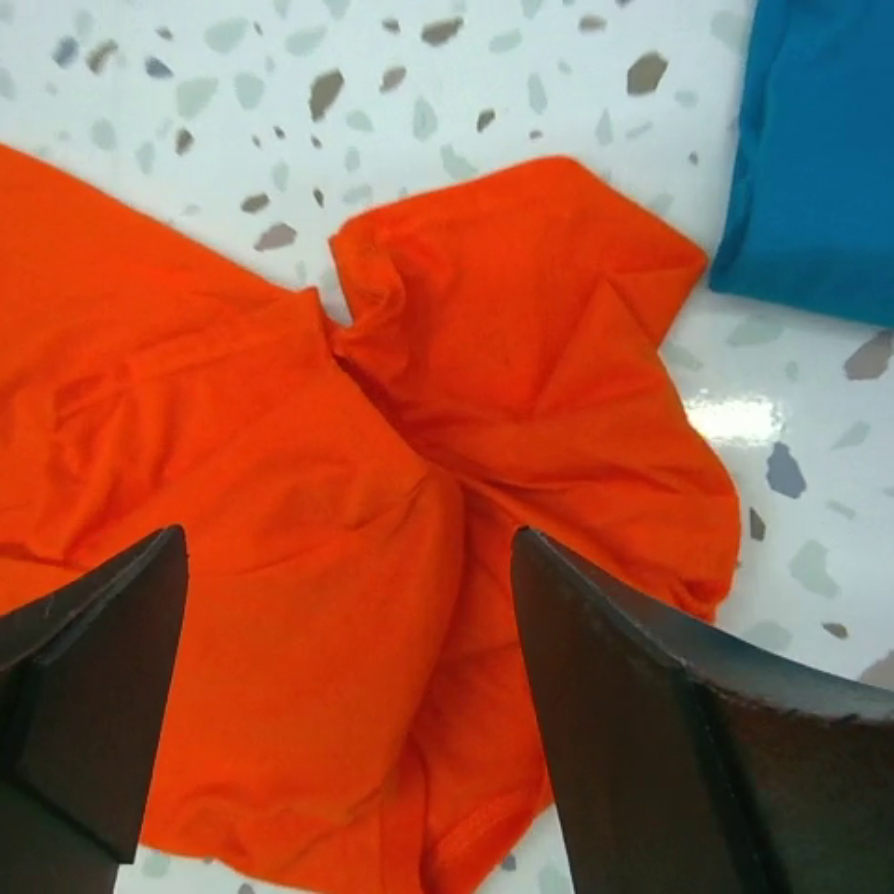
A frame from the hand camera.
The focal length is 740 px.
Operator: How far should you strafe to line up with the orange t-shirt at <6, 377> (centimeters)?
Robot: Left by 17.4 centimeters
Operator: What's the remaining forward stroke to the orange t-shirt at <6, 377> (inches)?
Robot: 7.3 inches
